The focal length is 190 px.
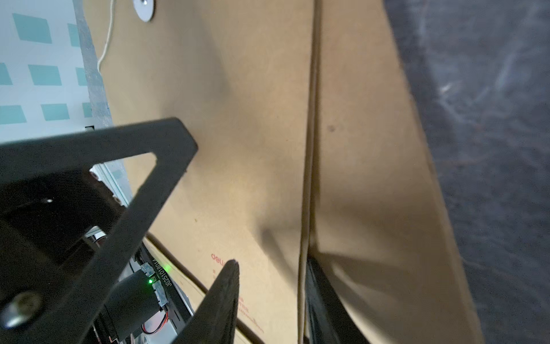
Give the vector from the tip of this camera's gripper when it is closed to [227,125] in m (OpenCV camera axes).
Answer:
(-0.022, -0.070, 0.001)

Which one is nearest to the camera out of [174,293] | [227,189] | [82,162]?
[82,162]

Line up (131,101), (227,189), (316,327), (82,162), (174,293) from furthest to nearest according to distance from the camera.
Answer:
(174,293)
(131,101)
(227,189)
(316,327)
(82,162)

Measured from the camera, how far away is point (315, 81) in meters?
0.066

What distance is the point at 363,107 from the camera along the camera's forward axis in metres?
0.060

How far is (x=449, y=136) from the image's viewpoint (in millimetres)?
53

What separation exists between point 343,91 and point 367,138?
1.6cm

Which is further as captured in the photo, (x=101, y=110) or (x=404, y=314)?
(x=101, y=110)

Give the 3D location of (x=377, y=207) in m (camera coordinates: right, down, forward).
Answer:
(0.037, 0.013, 0.067)

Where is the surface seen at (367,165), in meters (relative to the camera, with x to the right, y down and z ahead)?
(0.033, 0.000, 0.065)

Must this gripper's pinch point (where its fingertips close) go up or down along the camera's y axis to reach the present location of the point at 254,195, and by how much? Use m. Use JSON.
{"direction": "up", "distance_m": 0.037}

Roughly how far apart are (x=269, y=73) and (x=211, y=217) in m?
0.103

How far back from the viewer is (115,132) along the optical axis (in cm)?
6.5

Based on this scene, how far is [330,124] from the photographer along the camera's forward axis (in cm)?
6.8

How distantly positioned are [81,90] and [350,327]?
0.482 metres

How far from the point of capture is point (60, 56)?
29.4cm

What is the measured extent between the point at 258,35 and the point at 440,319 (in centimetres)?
11.2

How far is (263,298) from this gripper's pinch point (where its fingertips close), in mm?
41

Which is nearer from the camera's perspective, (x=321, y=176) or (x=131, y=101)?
(x=321, y=176)

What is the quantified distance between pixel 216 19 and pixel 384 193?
0.302 ft

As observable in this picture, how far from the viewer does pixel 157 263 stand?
0.280 metres

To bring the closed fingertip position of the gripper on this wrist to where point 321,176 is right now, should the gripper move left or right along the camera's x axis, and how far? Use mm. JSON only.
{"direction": "right", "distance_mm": 19}

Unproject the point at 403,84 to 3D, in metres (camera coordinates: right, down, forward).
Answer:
(0.037, -0.021, 0.053)

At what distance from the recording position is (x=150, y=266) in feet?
0.914

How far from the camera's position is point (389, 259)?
69 millimetres

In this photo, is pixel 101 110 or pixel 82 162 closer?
pixel 82 162

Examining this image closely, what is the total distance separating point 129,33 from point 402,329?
0.724 feet
